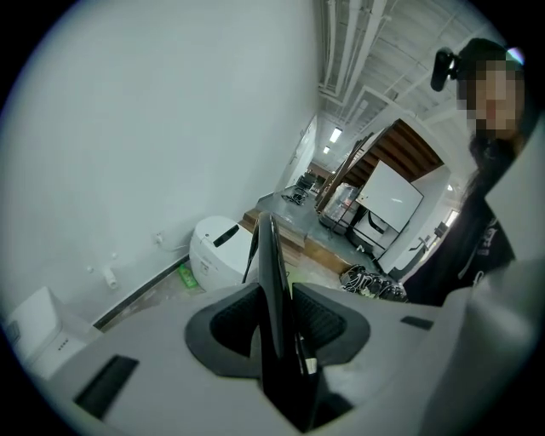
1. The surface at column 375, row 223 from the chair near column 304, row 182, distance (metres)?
4.016
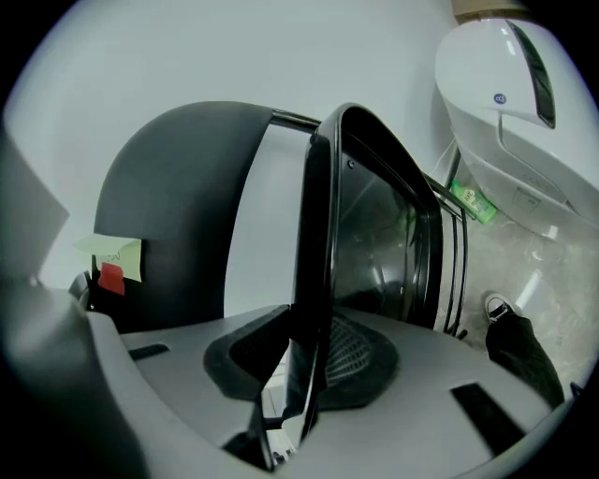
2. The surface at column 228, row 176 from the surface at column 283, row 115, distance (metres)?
0.126
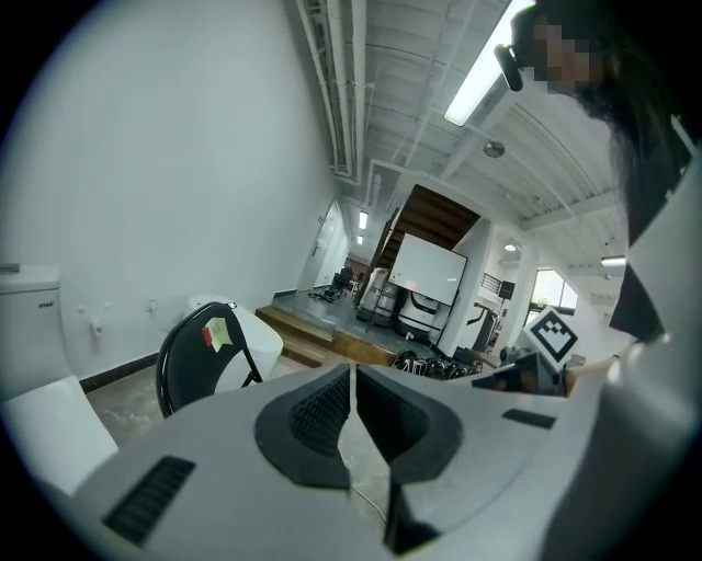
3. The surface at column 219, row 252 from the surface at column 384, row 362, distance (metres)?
2.175
